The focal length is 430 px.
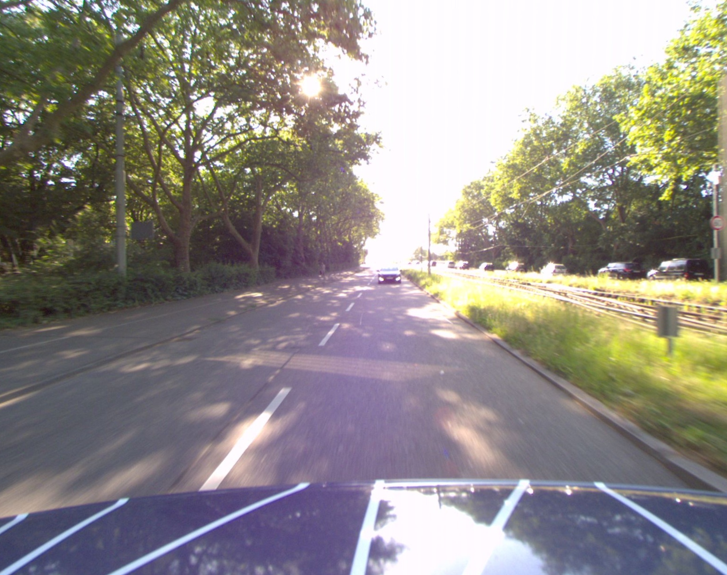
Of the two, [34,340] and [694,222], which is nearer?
[34,340]

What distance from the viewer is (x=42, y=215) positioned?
2271cm

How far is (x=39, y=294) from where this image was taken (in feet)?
39.6

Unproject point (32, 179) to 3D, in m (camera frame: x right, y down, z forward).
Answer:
(-18.08, -5.95, 23.94)

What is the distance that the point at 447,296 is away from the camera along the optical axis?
685 inches

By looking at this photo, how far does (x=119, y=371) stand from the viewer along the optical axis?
7758 millimetres

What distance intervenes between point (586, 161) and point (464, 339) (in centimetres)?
3378

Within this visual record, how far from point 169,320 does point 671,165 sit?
2646cm

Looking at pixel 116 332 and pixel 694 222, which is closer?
pixel 116 332

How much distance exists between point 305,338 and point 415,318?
159 inches

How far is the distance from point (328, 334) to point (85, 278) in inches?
364

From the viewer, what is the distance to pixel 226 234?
34938mm

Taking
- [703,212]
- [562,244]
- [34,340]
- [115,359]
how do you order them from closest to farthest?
1. [115,359]
2. [34,340]
3. [703,212]
4. [562,244]

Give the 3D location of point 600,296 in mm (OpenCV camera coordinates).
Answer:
(11008, 408, 19368)

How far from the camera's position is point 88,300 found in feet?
45.5

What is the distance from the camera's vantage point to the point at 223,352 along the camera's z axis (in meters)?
8.99

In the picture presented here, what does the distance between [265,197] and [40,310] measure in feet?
81.8

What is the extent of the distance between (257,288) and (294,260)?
1958 centimetres

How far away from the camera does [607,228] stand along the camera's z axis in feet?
146

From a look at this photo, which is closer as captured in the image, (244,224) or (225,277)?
(225,277)

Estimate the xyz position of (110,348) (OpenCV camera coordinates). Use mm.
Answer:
(-5387, 1270, 9424)

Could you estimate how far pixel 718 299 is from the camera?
46.7 ft

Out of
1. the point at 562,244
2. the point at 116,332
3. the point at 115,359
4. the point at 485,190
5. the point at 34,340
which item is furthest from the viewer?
the point at 485,190
